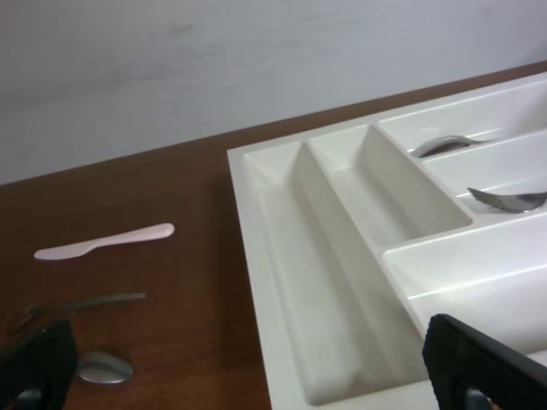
Input: depth of the point at (349, 95)
In inches, please. Return JSON.
Output: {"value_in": 23.7}
Input: How far back from the lens is the point at (87, 387) (inches)? Return JSON.
Output: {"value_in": 10.7}
Input: I'm wondering how far the point at (349, 95) is from the point at (341, 253). In inches, please. Return JSON.
Output: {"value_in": 13.9}
Input: distance the point at (87, 387) and the point at (49, 220)
In inches, please. Return JSON.
Output: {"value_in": 11.3}
Input: Need to know if the point at (544, 264) is further from the camera than the point at (49, 220). Return JSON.
Output: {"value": false}
